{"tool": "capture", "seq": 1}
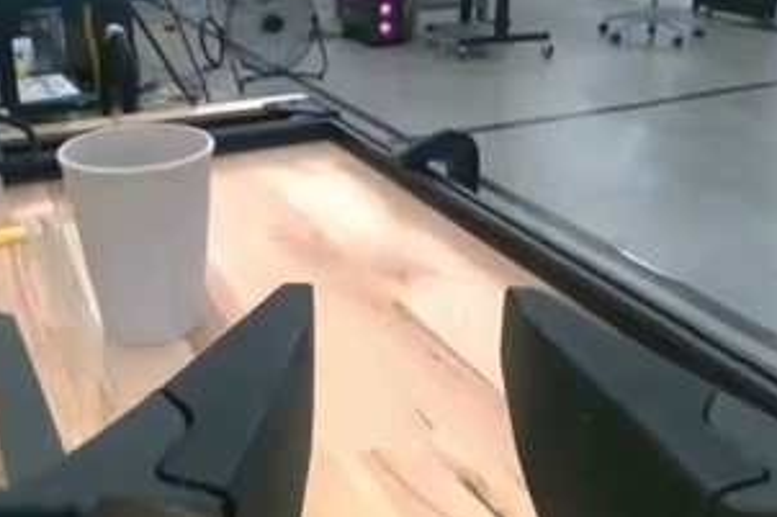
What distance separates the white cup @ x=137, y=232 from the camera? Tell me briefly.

The white cup @ x=137, y=232 is at a depth of 42.5 cm.

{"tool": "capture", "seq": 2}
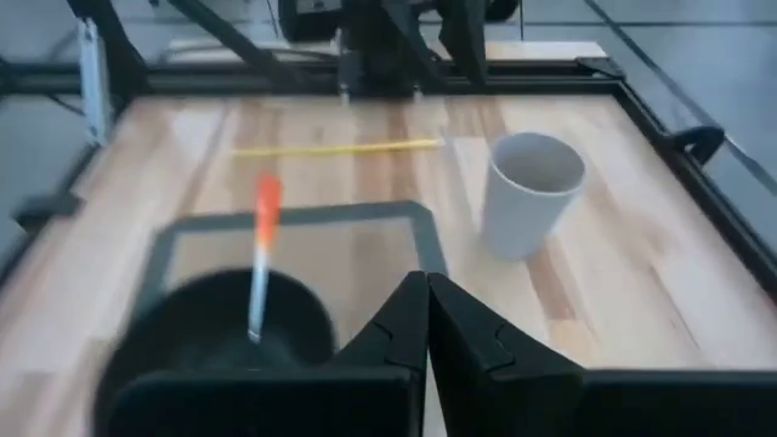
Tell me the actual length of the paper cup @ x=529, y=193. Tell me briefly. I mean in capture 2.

Taking its longest dimension, the paper cup @ x=529, y=193 measures about 11.8 cm.

